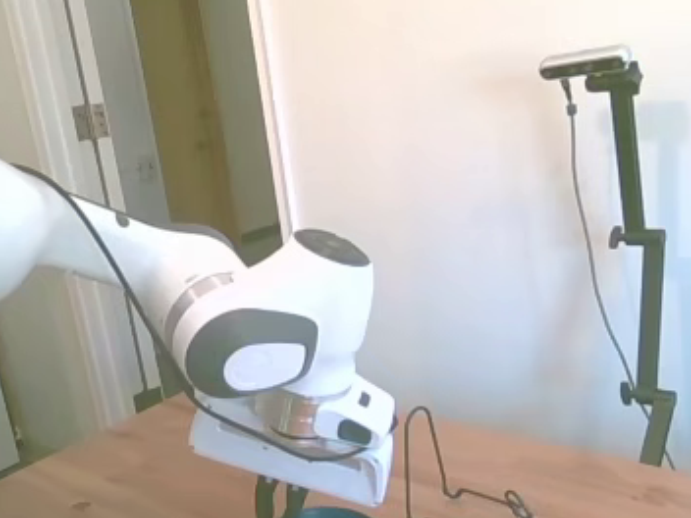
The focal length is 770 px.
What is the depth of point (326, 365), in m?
0.664
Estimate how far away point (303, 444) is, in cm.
72.9
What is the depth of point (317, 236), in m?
0.652
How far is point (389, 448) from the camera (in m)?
0.720
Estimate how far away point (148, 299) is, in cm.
66.4
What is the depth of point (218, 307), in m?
0.594
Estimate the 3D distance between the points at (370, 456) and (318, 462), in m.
0.055
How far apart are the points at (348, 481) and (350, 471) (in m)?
0.012
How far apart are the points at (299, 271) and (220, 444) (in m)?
0.224
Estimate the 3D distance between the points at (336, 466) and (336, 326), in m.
0.159
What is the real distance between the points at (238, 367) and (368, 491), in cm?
21.3
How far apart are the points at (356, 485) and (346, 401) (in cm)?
9.2
